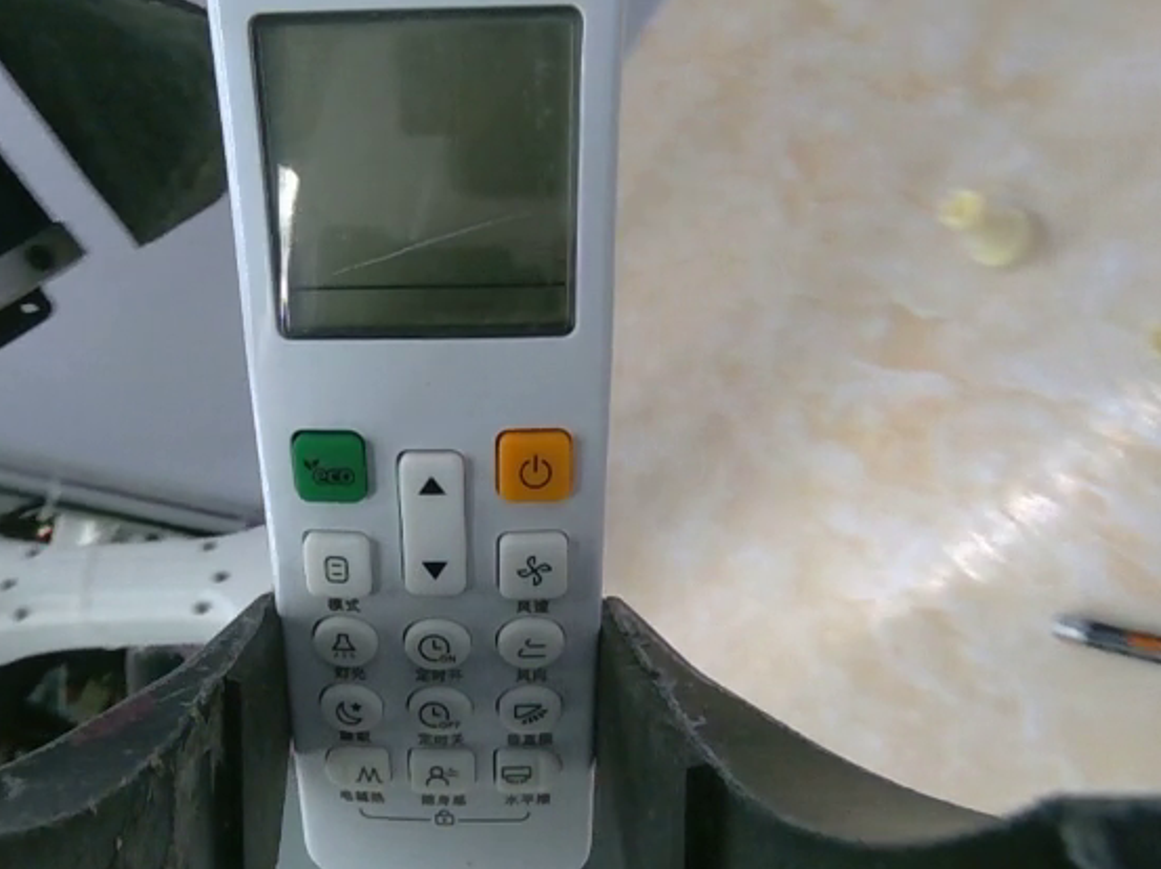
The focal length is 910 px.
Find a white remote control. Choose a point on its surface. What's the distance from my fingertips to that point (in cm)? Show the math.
Where the fingertips would meet: pixel (448, 614), depth ≈ 14.9 cm
White remote control: pixel (418, 93), depth ≈ 9.9 cm
Forward = object depth − fingertip depth = 9.9 − 14.9 = -5.0 cm
Right of the fingertips ≈ -0.2 cm
Down from the fingertips ≈ -6.4 cm
Total distance = √(forward² + right² + down²) = √((-5.0)² + (-0.2)² + (-6.4)²) = 8.1 cm
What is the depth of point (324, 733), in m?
0.131
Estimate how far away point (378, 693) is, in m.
0.127
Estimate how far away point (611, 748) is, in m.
0.118
